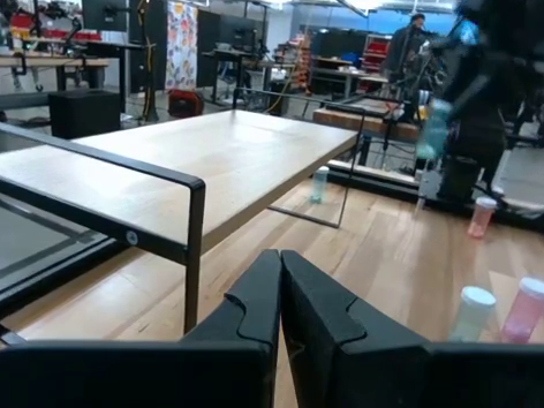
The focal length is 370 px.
- How should I move, left or right, to get my gripper in line with the white cap at 534,287?
= right
- Up or down, going by the wrist camera, to point the end effector at the white cap at 534,287?
= down
- fingertips to the white cap at 534,287, forward component along the tool axis only, in mm? Digits only.
= 195
